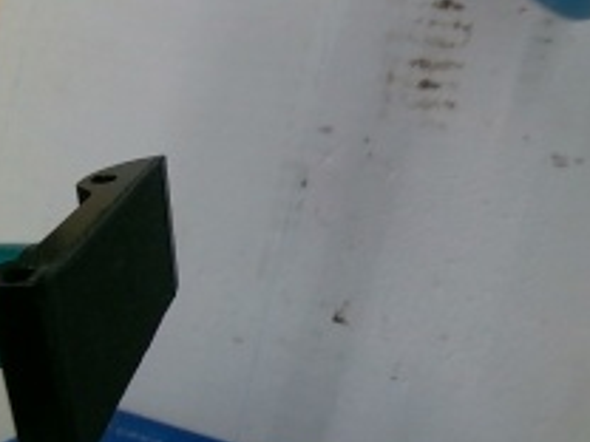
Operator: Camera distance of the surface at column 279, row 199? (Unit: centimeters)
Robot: About 34.3 cm.
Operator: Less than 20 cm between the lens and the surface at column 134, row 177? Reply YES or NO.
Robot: YES.
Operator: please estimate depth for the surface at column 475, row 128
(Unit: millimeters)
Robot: About 320 mm.
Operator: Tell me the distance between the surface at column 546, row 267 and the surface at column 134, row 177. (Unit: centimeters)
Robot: About 26.8 cm.
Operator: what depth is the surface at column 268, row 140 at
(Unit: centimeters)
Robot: About 34.4 cm.
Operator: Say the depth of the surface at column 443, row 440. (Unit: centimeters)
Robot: About 32.5 cm.
